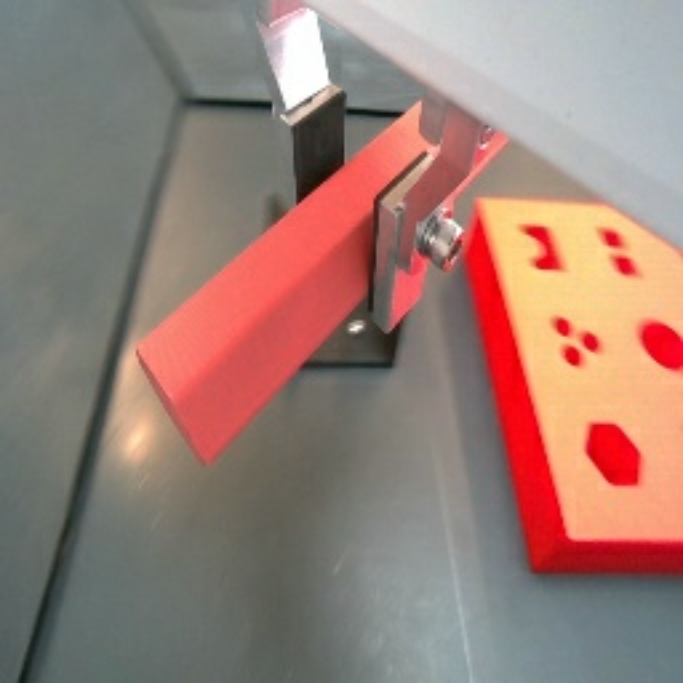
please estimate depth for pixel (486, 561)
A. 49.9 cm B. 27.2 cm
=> B
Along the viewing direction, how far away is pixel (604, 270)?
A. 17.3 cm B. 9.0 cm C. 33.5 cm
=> C
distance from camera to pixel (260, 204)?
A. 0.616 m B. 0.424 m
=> B
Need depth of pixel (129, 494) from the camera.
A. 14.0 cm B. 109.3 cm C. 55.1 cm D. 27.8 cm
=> D
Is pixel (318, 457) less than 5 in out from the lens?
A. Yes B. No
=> B
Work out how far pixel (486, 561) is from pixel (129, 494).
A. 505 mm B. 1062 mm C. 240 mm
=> C
